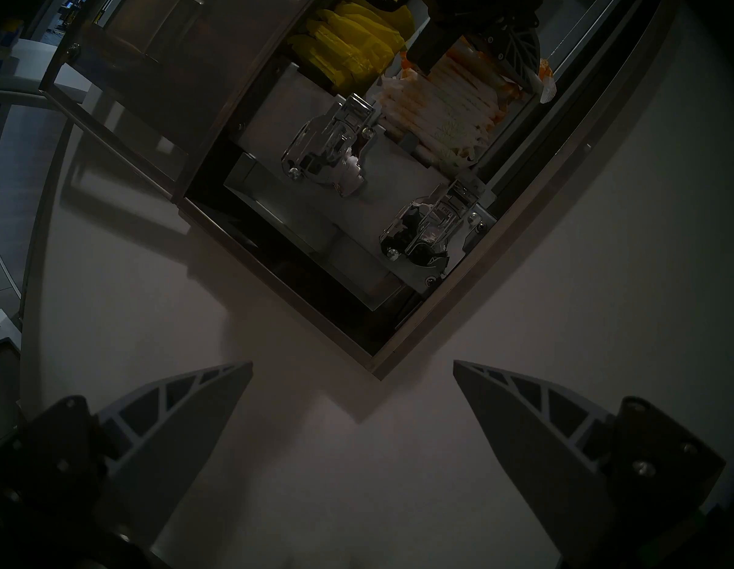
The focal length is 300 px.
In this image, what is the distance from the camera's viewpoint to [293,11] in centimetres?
24.6

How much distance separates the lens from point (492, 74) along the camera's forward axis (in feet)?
0.80

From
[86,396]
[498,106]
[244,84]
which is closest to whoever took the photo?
[498,106]

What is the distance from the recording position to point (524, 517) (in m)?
0.38

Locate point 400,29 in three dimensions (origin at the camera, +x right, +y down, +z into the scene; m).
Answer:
(0.035, -0.253, 0.261)

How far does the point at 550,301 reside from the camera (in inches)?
12.62

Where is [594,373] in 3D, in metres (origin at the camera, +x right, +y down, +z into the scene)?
(0.277, 0.107, 0.328)

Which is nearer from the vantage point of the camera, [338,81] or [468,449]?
[338,81]

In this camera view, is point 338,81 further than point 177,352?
No

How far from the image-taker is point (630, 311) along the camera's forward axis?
1.012 feet

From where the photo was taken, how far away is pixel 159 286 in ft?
1.27

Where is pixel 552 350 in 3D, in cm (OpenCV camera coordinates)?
(21.7, 7.7, 33.1)

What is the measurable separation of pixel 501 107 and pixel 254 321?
0.36 metres

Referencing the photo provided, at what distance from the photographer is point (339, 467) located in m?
0.40

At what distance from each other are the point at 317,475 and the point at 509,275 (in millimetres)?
382

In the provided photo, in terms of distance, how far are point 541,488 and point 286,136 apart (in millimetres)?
324

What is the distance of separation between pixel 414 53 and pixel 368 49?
70 millimetres

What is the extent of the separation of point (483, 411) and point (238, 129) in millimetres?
332

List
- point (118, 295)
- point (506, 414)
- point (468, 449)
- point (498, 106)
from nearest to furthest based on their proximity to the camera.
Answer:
1. point (506, 414)
2. point (498, 106)
3. point (468, 449)
4. point (118, 295)

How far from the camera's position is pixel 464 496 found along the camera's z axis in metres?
0.39

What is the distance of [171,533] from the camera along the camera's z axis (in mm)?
501

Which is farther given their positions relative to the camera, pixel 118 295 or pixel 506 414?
pixel 118 295

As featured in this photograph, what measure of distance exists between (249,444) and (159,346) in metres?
0.20
